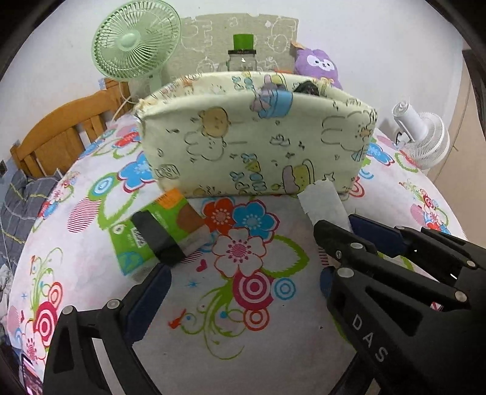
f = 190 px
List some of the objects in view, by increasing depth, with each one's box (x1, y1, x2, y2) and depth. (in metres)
1. cartoon fabric storage basket: [135, 72, 377, 197]; 0.126 m
2. glass jar: [218, 50, 257, 71]; 0.348 m
3. purple plush toy: [294, 43, 342, 89]; 0.380 m

